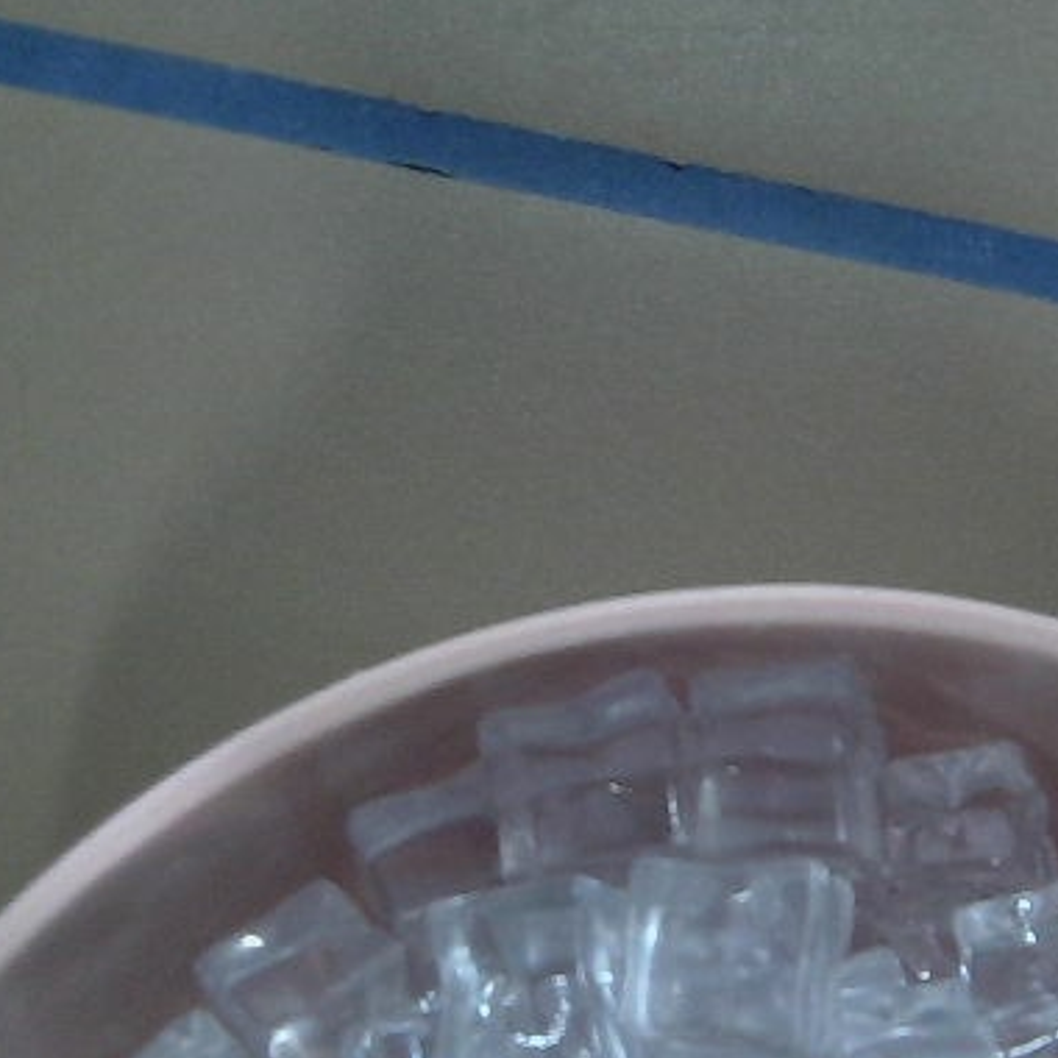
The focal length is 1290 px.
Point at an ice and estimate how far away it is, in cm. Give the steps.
Location: (307, 970)
Opposite edges: (254, 1050), (376, 932)
Apparent span = sqrt((376 - 254)**2 + (1050 - 932)**2) = 170 px
Real span ~ 2.2 cm
Depth = focal length * real span / apparent span = 1290 * 2.2 / 170 = 16.7 cm
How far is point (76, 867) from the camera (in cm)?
11.5
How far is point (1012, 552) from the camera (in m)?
0.220
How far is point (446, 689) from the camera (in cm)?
12.7
